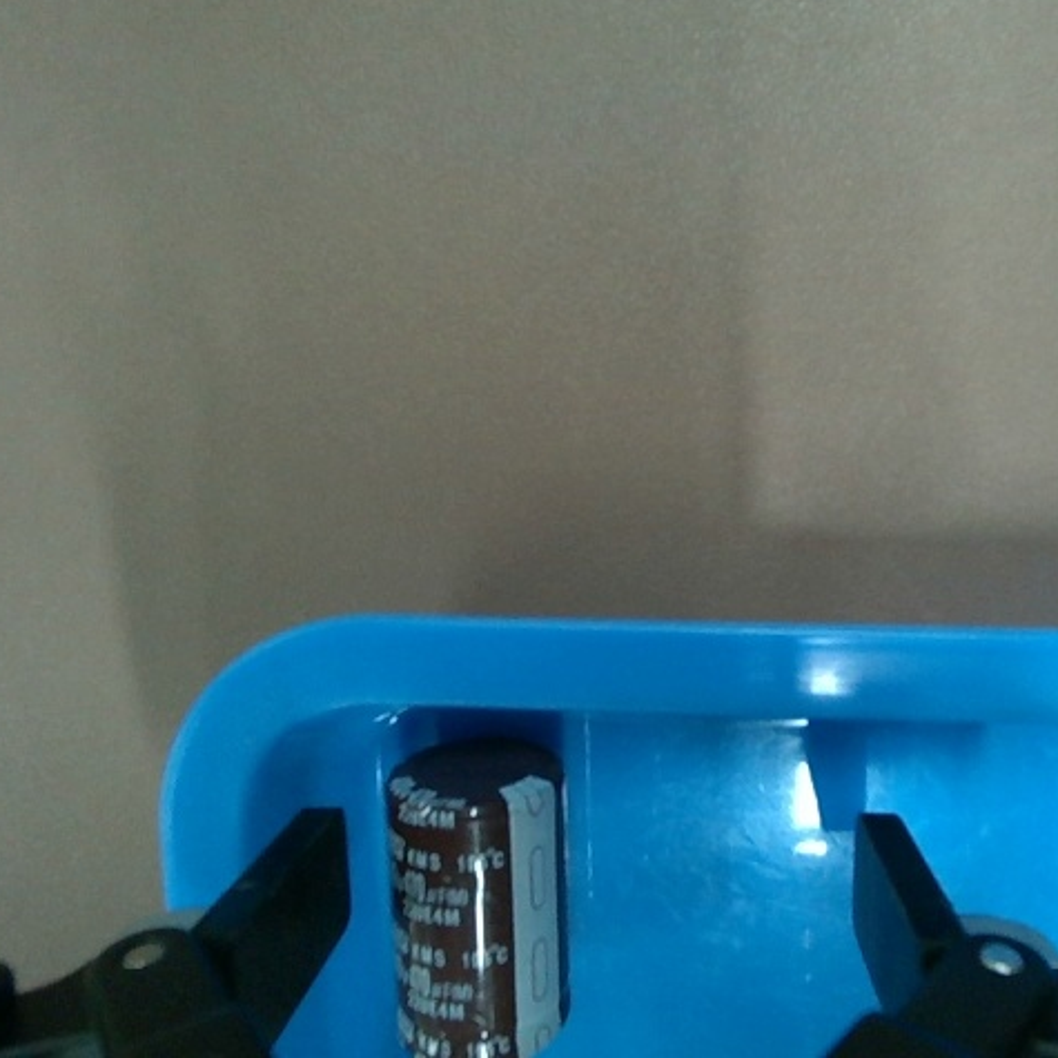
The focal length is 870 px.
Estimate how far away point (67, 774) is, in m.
0.167
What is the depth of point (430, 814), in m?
0.130
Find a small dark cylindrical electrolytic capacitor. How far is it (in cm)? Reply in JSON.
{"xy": [477, 807], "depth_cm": 12.9}
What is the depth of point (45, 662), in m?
0.164
